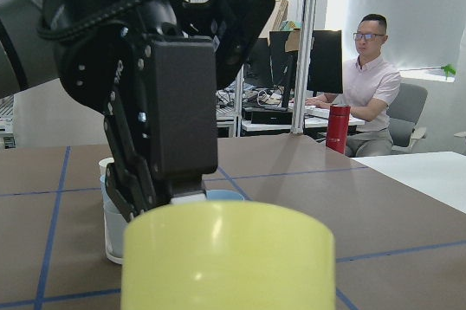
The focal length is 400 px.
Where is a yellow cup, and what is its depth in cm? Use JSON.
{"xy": [227, 299], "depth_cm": 11.7}
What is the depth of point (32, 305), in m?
0.52
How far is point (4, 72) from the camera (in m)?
0.31
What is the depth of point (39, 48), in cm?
31.2
